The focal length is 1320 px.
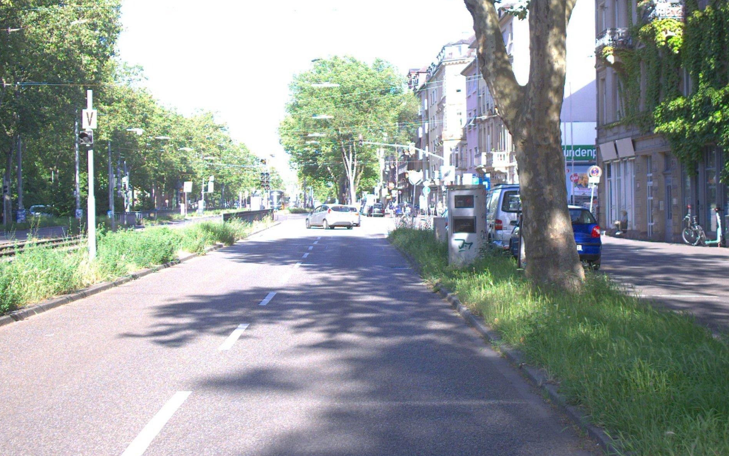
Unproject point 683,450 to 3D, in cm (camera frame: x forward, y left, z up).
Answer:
(720, -173, -120)

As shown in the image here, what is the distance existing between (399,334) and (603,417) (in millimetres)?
7165

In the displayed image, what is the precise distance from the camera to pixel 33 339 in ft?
49.0

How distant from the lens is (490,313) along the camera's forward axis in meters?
16.5

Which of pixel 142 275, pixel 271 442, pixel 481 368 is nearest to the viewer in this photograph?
pixel 271 442

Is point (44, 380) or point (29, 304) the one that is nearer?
point (44, 380)

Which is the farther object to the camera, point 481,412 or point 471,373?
point 471,373

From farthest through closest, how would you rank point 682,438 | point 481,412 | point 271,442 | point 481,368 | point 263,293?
1. point 263,293
2. point 481,368
3. point 481,412
4. point 271,442
5. point 682,438

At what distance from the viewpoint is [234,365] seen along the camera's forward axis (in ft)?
41.6

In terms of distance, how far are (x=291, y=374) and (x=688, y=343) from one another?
353cm

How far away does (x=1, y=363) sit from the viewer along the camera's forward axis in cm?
1276

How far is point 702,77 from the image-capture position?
45339 mm

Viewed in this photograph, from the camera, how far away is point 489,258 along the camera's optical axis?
1065 inches

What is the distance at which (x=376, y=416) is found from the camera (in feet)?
32.0

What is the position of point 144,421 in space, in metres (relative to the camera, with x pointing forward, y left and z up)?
(9.36, 1.55, -1.36)

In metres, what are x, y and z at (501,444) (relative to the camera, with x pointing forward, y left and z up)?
(8.57, -0.88, -1.39)

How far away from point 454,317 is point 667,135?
34279 mm

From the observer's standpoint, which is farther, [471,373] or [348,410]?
[471,373]

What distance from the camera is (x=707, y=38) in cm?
4482

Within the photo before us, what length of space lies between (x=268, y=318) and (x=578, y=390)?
27.3 feet

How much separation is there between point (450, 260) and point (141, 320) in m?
12.5

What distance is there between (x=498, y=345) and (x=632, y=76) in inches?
1708

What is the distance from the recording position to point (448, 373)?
39.8 ft
